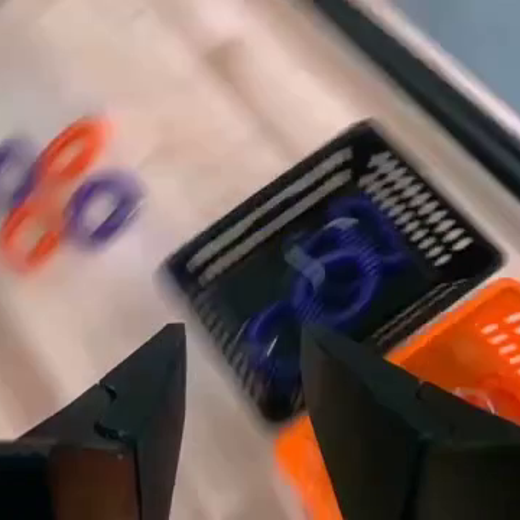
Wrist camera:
- what sideways move puts the gripper in line with the orange basket located at (497, 353)?
[A] right: 6 inches [B] left: 6 inches
- A
- what sideways move puts the gripper in line with the black basket located at (350, 224)?
[A] right: 3 inches [B] left: 3 inches
- A
- Along the gripper's forward direction, how far do the fingertips have left to the black basket located at (350, 224)?
[A] 25 inches [B] 45 inches [C] 8 inches [D] 14 inches
- C
- How far forward, along the gripper's axis, is the orange basket located at (497, 353) from the tips of the jaws?
[A] 12 inches [B] 5 inches [C] 26 inches [D] 3 inches
- B
- Which direction, up or down in its own view, must the hand go to point right at the orange basket located at (497, 353)?
[A] up [B] down
- B
